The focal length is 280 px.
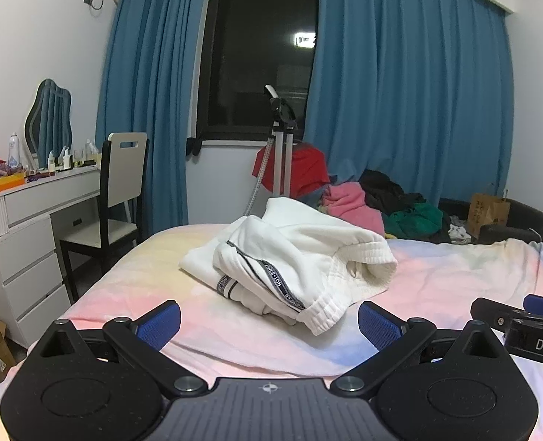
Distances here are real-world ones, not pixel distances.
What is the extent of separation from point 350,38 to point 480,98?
1026mm

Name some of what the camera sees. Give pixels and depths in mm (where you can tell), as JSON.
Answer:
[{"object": "white garment", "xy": [290, 261]}, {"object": "tripod stand", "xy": [281, 146], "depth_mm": 1358}, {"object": "paper bag", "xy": [487, 214], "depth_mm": 1324}, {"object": "pastel bedsheet", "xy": [452, 275], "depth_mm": 615}, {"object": "white dresser", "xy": [27, 231]}]

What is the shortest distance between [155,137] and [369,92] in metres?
1.53

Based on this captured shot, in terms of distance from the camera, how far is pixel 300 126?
1.83 metres

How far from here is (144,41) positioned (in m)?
1.66

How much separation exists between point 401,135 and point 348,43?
0.72 m

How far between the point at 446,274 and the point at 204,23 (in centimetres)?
228.5

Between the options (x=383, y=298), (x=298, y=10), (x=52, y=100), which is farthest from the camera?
(x=298, y=10)

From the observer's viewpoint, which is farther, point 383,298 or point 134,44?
point 134,44

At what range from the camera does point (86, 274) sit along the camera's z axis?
166.6cm

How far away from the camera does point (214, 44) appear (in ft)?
5.99

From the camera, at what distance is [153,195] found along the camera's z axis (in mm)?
1960

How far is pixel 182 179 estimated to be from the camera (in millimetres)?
1939

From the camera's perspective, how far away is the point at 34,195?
0.90m

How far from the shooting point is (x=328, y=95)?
1.68 metres

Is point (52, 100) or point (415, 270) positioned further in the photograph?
point (52, 100)

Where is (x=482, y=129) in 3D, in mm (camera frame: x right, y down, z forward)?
(1514, -686, 1477)

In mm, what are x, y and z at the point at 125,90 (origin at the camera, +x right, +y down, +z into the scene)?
(-1140, -1046, 1784)
